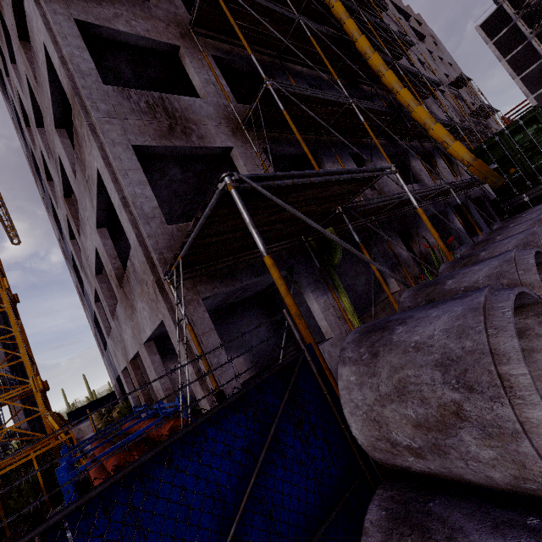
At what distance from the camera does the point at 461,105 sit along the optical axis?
29031 mm

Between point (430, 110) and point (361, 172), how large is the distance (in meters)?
23.8

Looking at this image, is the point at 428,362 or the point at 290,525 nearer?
the point at 428,362

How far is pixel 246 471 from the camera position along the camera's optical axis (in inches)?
75.7

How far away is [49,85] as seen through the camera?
804 centimetres

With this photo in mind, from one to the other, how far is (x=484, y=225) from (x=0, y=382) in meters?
34.8

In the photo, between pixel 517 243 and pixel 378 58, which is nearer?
pixel 517 243

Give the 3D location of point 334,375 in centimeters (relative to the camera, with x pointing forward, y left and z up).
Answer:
(672, -159, -259)

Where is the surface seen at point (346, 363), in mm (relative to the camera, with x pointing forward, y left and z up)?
(2289, -640, -783)

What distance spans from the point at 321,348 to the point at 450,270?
3796mm

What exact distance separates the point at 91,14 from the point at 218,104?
3.78 m

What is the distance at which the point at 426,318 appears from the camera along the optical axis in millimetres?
1920

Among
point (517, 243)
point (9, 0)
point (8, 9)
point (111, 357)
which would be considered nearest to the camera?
point (517, 243)

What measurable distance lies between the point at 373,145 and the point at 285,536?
15.0 m

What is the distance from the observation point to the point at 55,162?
11.3 meters

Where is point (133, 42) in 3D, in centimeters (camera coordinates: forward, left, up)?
(805, 409, 678)

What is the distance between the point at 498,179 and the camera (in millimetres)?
9258

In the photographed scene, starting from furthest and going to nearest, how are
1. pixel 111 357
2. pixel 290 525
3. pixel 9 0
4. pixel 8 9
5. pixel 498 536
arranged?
pixel 111 357 → pixel 8 9 → pixel 9 0 → pixel 290 525 → pixel 498 536

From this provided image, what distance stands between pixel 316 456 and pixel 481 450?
1.21m

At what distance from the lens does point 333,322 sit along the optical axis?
291 inches

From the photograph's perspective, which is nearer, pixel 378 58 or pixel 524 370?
pixel 524 370

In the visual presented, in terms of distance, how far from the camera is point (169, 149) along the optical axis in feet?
23.0

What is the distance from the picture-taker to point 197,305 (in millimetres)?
5629
